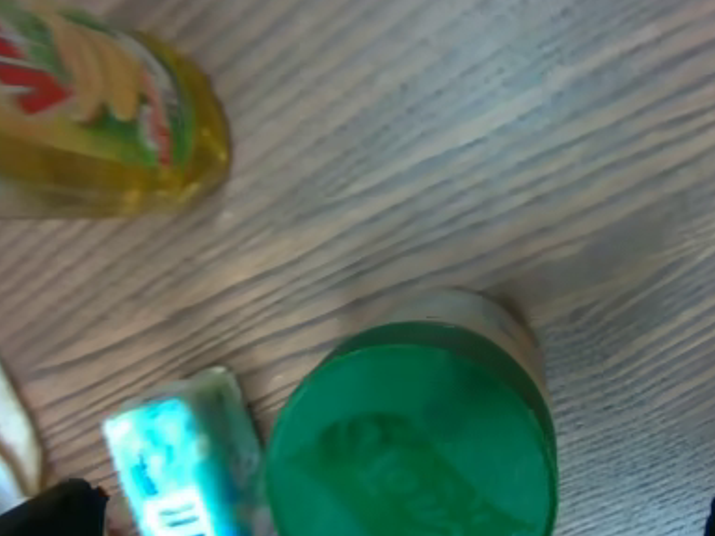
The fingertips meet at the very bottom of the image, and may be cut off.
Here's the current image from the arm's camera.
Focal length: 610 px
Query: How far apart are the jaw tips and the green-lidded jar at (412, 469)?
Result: 3.7 centimetres.
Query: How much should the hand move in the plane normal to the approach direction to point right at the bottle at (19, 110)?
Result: Left 8.3 centimetres, up 5.4 centimetres.
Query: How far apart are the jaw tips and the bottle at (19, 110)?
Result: 11.4 centimetres.
